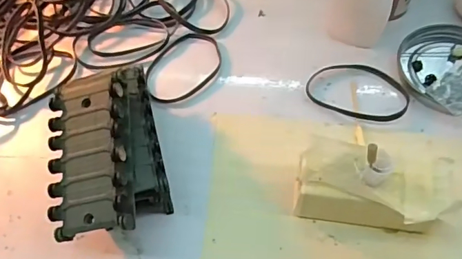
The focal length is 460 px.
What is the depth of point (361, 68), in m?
0.32
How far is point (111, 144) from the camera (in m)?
0.24
